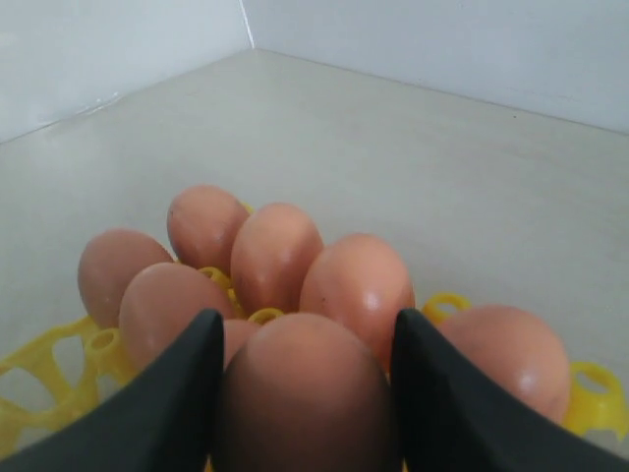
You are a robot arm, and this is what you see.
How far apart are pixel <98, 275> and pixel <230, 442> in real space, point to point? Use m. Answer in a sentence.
Going straight from pixel <98, 275> to pixel <230, 442> covers 0.173m.
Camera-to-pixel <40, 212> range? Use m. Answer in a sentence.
Pixel <40, 212> is at a depth of 0.451m.
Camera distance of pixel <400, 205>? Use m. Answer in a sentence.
The camera depth at pixel <400, 205> is 0.331m.
